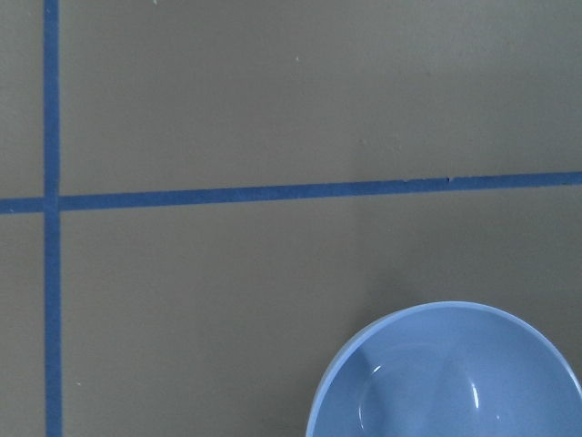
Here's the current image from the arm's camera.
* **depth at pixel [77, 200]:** 0.27 meters
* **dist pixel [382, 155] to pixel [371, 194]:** 0.03 meters
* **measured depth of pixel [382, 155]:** 0.29 meters
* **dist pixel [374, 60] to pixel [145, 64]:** 0.16 meters
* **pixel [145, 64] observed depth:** 0.28 meters
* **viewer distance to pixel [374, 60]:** 0.30 meters
